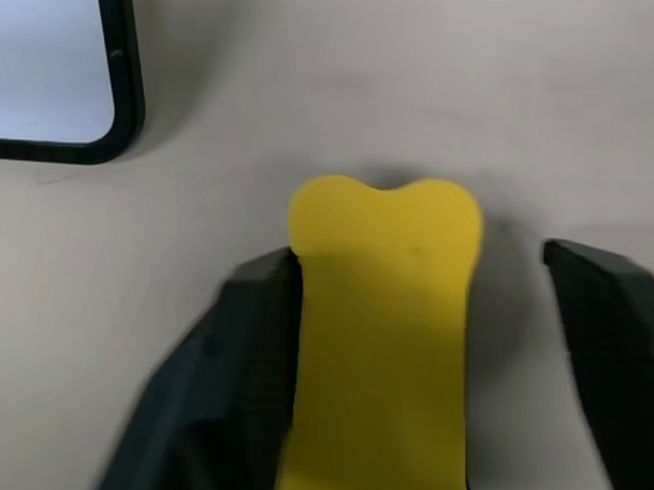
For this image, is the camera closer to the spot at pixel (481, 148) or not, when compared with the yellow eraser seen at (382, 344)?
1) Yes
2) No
2
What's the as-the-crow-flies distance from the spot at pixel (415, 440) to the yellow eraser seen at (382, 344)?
1.6 cm.
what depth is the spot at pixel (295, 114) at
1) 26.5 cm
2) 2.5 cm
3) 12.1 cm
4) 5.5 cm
3
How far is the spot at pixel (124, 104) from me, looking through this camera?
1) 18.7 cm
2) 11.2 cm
2
